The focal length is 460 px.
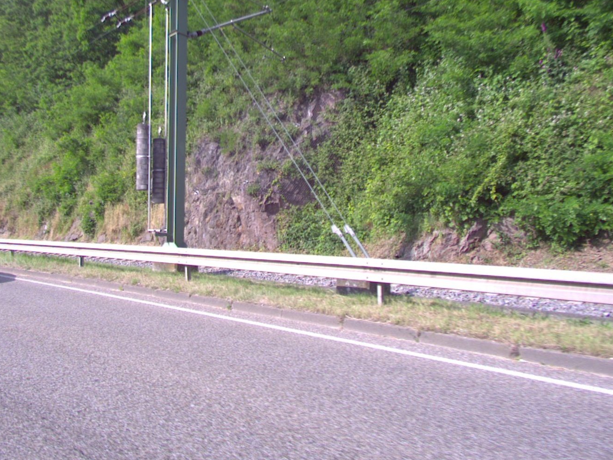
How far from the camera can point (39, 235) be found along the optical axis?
28.5 m

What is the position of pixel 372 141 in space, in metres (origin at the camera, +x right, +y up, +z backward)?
(2.43, 3.29, -18.04)

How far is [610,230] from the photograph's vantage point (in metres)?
12.5

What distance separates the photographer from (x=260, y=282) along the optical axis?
9568 mm

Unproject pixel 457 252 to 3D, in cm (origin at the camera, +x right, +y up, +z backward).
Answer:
(421, -61, -1393)

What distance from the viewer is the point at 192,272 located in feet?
34.7

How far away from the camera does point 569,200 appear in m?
12.3

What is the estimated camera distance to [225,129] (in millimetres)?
21264

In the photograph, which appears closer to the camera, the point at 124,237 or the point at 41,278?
the point at 41,278

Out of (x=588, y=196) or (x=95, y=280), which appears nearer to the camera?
(x=95, y=280)

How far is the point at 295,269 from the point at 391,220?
30.0ft

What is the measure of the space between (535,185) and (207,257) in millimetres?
9264

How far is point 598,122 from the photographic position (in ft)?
42.1

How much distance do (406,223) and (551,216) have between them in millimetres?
3862

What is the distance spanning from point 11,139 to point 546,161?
38.6m

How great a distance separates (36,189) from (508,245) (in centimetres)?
2776

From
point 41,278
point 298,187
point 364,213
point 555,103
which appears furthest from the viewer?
point 298,187

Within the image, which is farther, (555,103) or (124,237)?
(124,237)

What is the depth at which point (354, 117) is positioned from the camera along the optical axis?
60.8 feet

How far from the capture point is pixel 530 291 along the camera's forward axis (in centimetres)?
541

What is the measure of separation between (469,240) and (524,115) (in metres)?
3.64

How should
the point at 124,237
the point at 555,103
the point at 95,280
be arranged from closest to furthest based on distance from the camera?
1. the point at 95,280
2. the point at 555,103
3. the point at 124,237

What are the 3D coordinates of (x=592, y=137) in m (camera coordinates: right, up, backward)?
(7.15, 2.29, -12.75)
